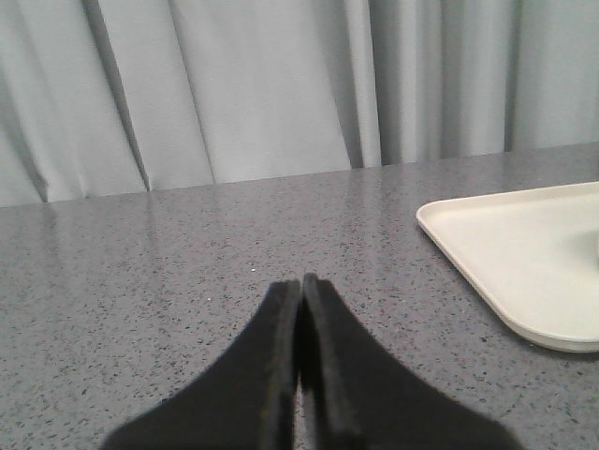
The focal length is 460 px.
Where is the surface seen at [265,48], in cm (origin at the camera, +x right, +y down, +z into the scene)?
(-4.4, -19.7, 58.4)

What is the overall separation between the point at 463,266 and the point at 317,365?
25.0 cm

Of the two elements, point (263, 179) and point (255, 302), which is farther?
point (263, 179)

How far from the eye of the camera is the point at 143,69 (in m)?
0.565

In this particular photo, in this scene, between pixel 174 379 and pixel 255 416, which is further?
pixel 174 379

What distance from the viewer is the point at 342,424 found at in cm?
6.1

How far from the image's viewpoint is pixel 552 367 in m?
0.234

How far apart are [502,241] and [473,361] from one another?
15.4 centimetres

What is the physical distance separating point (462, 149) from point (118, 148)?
472mm

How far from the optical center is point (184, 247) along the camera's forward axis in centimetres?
43.4

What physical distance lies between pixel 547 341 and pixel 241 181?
0.458m

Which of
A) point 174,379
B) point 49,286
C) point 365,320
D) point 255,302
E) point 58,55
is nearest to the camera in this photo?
point 174,379

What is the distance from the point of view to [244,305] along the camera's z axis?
1.060ft

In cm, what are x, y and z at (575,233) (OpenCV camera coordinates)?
(21.9, 2.4, 36.9)

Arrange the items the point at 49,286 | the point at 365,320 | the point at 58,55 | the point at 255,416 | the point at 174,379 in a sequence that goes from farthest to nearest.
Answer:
the point at 58,55 > the point at 49,286 > the point at 365,320 > the point at 174,379 > the point at 255,416

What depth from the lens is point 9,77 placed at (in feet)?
1.891

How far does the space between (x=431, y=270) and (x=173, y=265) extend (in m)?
0.215

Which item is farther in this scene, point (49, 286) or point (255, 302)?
point (49, 286)

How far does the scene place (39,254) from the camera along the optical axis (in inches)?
17.84

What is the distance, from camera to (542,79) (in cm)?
63.5

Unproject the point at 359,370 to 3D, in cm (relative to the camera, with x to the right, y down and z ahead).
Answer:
(1.0, 2.7, 7.5)

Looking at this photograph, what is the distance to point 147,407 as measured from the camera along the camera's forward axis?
9.32 inches

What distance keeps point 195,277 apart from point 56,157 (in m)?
0.356
